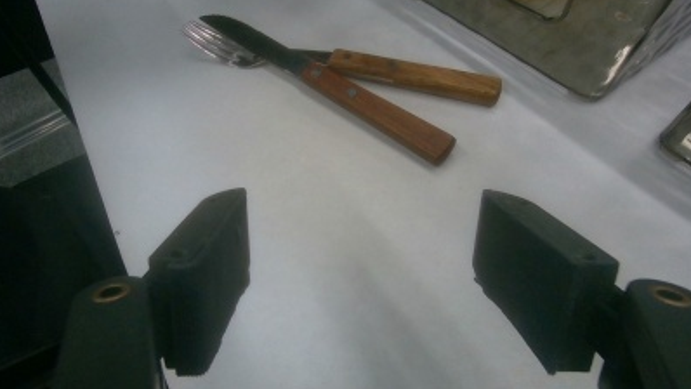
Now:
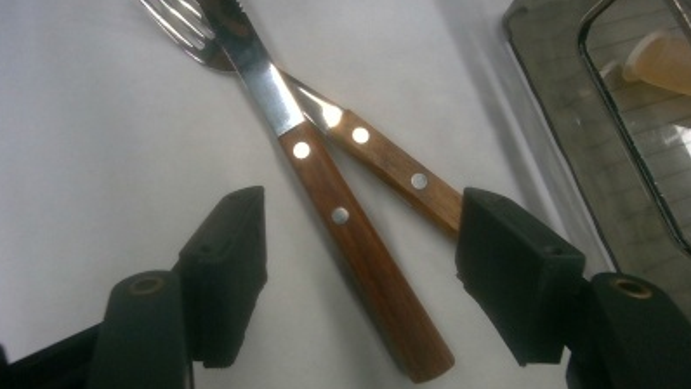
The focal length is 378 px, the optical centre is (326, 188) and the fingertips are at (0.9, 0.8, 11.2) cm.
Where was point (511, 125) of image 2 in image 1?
[438, 33]
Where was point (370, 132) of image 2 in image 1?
[353, 53]
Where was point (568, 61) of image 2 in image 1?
out of view
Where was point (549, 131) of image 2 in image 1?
[461, 26]
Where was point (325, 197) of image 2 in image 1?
[338, 87]
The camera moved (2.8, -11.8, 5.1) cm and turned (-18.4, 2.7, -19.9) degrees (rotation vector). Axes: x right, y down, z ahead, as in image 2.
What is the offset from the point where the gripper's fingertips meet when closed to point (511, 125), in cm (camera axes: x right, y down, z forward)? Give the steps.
Match in image 1: (438, 33)
Lens distortion: small
With the camera's turn undone = (438, 33) rotated by (18.4, -2.7, 19.9) degrees = (515, -71)
Parallax in y = -71 − 125 = -196 px
Pixels from centre = -71 − 188 = -259 px
Depth = (focal length × move down − pixels from centre × move ahead) ÷ parallax = (378 × (-11.8) − (-259) × 5.1) ÷ (-196) = (-4460.4 − (-1320.9)) ÷ (-196) = -3139.5 ÷ (-196) = 16.0 cm
Right of the camera = (x − centre x) × depth ÷ focal length = (511 − 326) × 16.0 ÷ 378 = 7.8 cm
Down from the camera = (y − centre y) × depth ÷ focal length = (125 − 188) × 16.0 ÷ 378 = -2.7 cm
Offset = (right, down, depth) − fingertips = (7.8, -2.7, 16.0) − (0.9, 0.8, 11.2) = (6.9, -3.5, 4.8) cm
Between the fingers? no
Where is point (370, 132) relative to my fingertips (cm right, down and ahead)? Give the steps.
Match in image 1: (353, 53)
Lens distortion: small
With the camera's turn undone = (353, 53) rotated by (18.4, -2.7, 19.9) degrees = (415, -85)
Parallax in y = -85 − 132 = -217 px
Pixels from centre = -85 − 188 = -273 px
Depth = (focal length × move down − pixels from centre × move ahead) ÷ parallax = (378 × (-11.8) − (-273) × 5.1) ÷ (-217) = (-4460.4 − (-1392.3)) ÷ (-217) = -3068.1 ÷ (-217) = 14.1 cm
Right of the camera = (x − centre x) × depth ÷ focal length = (370 − 326) × 14.1 ÷ 378 = 1.6 cm
Down from the camera = (y − centre y) × depth ÷ focal length = (132 − 188) × 14.1 ÷ 378 = -2.1 cm
Offset = (right, down, depth) − fingertips = (1.6, -2.1, 14.1) − (0.9, 0.8, 11.2) = (0.7, -2.9, 2.9) cm
Between the fingers? no
